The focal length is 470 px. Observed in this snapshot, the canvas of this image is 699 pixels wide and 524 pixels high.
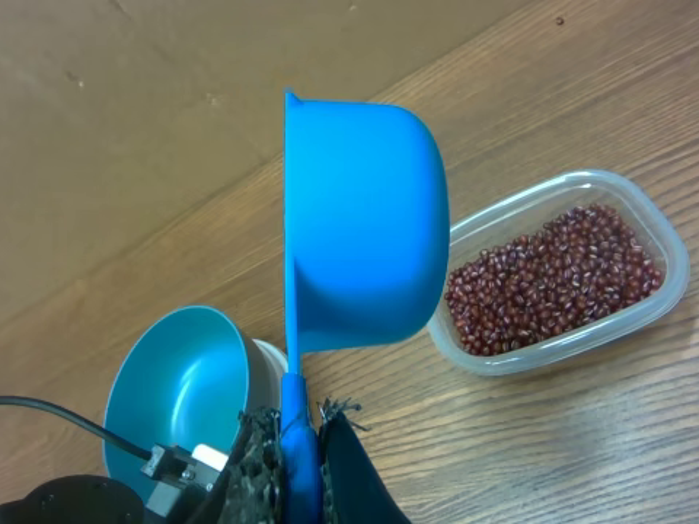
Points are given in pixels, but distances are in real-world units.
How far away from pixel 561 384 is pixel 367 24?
40.6 cm

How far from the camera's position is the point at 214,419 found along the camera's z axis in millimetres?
442

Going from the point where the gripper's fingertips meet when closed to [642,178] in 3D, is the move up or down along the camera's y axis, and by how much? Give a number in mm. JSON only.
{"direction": "up", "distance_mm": 101}

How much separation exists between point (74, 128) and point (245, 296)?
288 mm

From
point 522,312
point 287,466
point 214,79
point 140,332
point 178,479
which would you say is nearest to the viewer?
point 287,466

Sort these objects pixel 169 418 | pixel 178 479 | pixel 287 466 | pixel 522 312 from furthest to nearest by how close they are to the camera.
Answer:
1. pixel 169 418
2. pixel 522 312
3. pixel 178 479
4. pixel 287 466

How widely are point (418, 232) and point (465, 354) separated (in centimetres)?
22.6

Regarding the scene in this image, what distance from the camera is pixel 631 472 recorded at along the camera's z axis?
313 mm

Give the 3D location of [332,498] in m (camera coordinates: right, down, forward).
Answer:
(-0.002, 0.030, 0.061)

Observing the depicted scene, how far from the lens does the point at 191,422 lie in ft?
1.479

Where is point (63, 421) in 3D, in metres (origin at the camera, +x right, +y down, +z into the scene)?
(-0.380, 0.212, 0.598)

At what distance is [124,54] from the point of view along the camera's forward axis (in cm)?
48.4

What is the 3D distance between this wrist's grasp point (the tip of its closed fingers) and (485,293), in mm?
287

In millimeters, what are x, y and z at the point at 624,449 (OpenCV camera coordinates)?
(177, 122, 319)

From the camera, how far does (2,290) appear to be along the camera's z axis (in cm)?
73.0

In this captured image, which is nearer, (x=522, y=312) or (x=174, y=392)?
(x=522, y=312)

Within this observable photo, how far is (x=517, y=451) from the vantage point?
13.64 inches

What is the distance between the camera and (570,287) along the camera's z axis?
1.094 feet

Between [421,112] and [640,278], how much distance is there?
0.305 metres

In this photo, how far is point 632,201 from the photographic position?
0.318 metres

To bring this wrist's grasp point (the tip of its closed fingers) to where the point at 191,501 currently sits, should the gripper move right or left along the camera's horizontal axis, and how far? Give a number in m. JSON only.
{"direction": "left", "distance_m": 0.093}

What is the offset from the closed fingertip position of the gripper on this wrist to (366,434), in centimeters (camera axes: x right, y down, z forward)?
(2.1, 11.2, 30.8)

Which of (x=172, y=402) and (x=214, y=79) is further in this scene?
(x=214, y=79)

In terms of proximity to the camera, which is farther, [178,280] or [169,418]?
[178,280]

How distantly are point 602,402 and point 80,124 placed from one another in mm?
591

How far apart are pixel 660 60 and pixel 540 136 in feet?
0.369

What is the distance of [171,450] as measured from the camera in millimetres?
300
